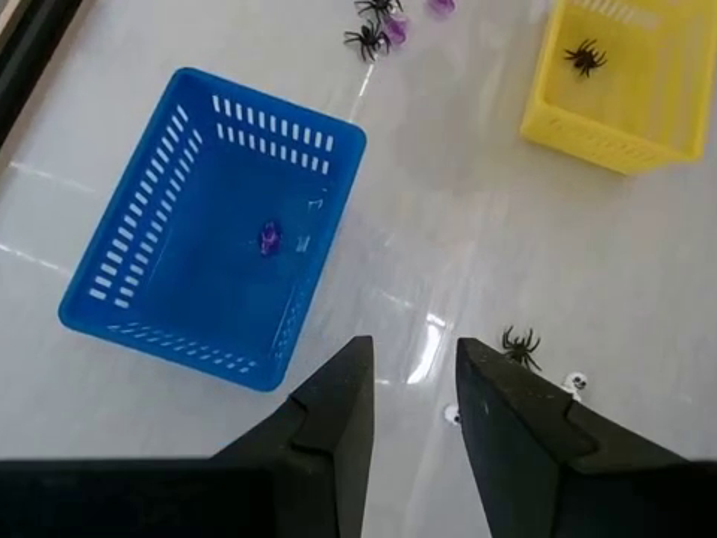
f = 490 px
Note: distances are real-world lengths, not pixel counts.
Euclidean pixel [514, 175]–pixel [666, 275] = 131 millimetres
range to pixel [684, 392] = 319 millimetres
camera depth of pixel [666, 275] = 337 millimetres
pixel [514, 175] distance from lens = 342 millimetres
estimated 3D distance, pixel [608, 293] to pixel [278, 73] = 277 millimetres
